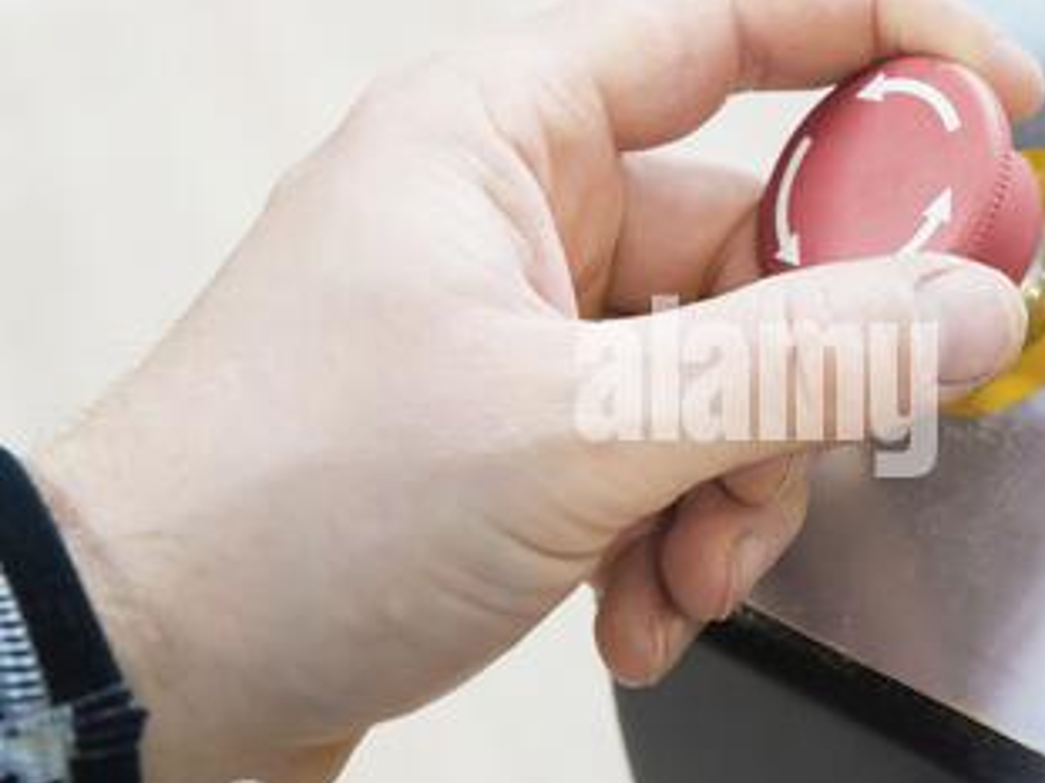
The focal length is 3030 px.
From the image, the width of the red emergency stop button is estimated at 4 cm.
